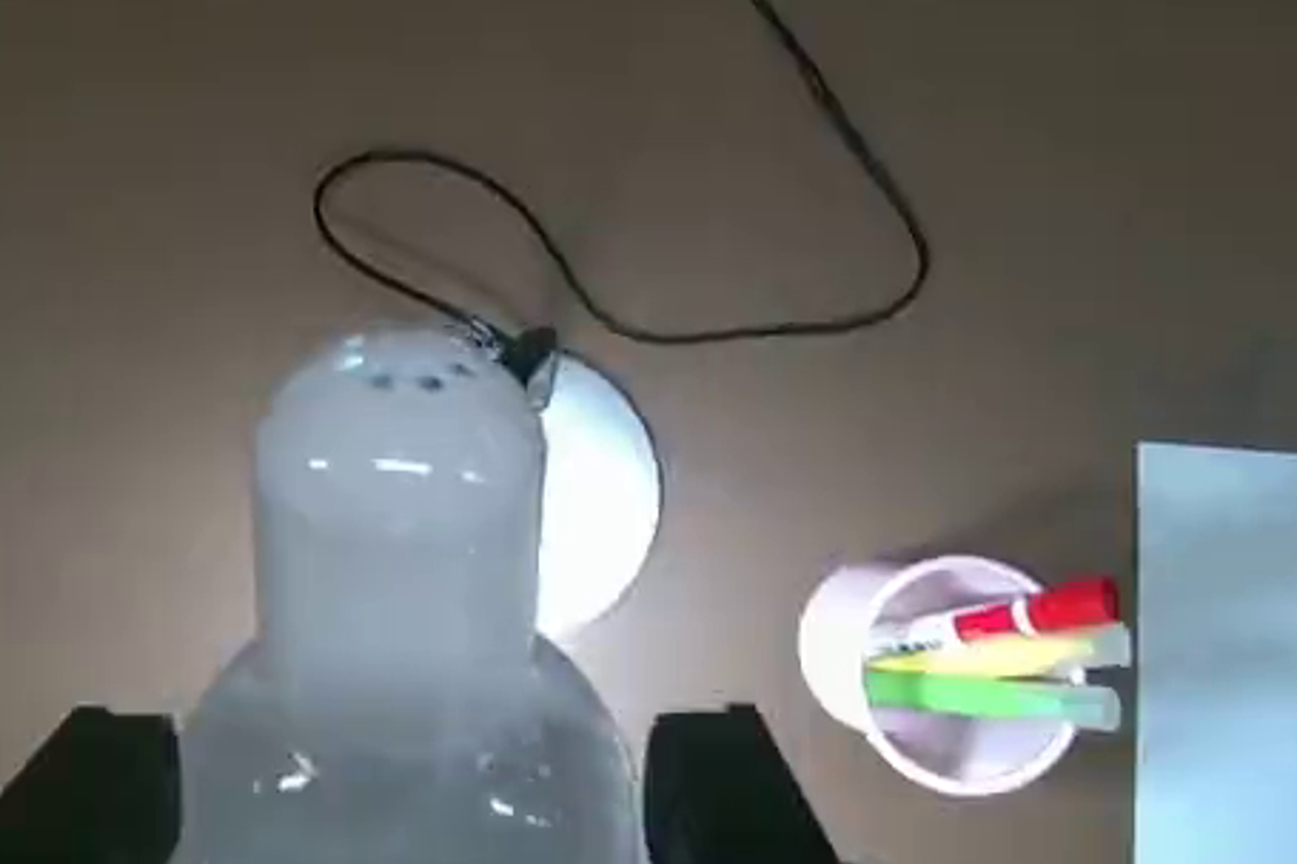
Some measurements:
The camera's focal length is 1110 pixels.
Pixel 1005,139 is 0.0 cm above the table.
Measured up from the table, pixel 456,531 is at 34.9 cm.
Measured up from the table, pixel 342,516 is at 35.1 cm.
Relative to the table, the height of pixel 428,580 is 34.5 cm.
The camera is 52.8 cm above the table.
